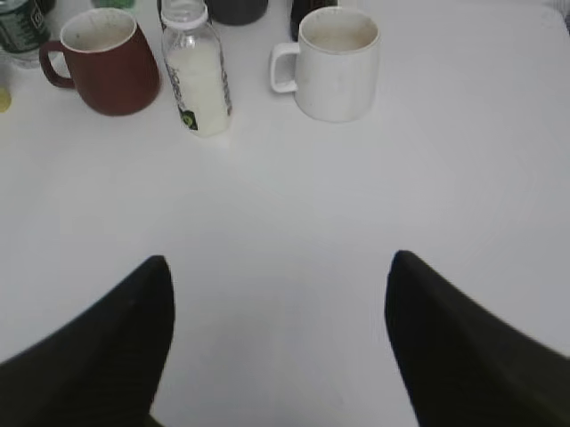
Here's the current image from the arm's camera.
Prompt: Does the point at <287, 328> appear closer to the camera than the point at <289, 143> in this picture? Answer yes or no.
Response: yes

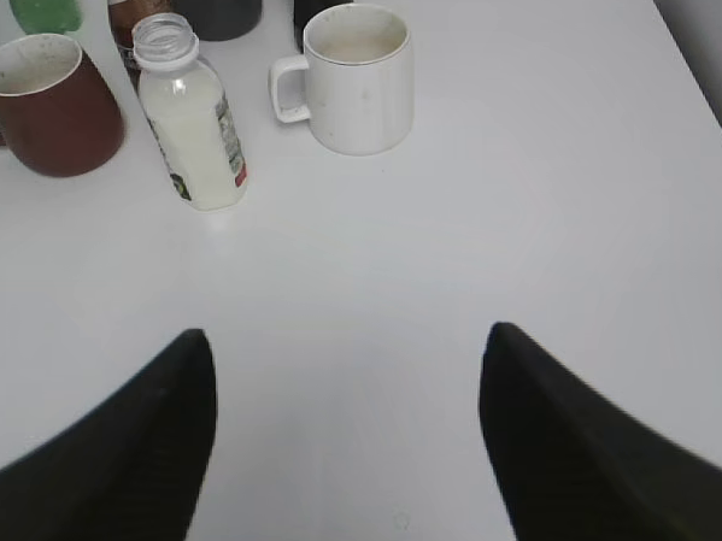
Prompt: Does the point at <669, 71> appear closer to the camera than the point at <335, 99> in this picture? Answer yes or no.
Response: no

